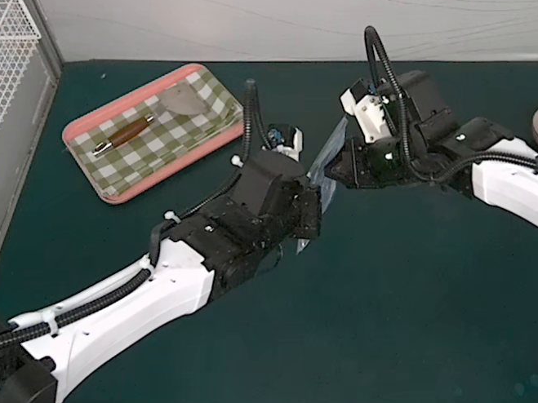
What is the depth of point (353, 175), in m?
0.756
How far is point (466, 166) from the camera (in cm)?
61.2
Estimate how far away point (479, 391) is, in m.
0.834
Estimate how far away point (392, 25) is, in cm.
121.5
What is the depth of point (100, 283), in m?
0.518
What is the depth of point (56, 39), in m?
1.209
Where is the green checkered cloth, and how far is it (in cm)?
(168, 124), 113.2 cm
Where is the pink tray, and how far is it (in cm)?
(124, 147), 109.2 cm
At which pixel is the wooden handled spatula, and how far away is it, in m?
(180, 97), 1.157 m
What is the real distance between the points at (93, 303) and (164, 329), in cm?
9.3
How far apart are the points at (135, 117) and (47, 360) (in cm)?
73.1
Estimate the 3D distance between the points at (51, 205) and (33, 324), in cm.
62.6
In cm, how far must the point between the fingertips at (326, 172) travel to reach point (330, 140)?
4.9
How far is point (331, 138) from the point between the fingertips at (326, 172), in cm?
5.2
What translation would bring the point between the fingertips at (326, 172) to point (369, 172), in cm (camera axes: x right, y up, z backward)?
5.5, 0.8, 9.4
